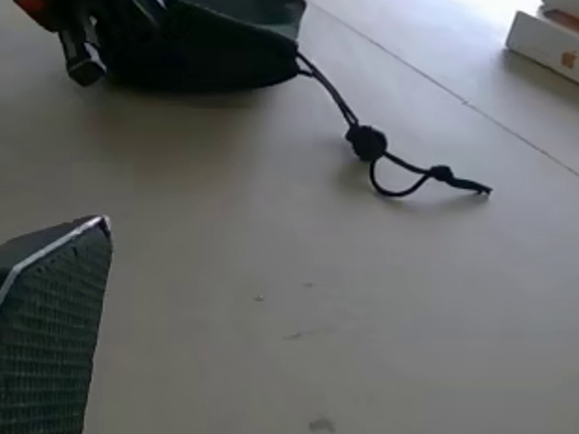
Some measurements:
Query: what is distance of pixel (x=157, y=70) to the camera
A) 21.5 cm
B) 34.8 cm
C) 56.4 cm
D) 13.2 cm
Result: B
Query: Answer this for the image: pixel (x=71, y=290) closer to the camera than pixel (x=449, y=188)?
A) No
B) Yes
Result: B
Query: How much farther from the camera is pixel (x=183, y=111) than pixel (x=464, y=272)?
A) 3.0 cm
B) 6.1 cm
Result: B
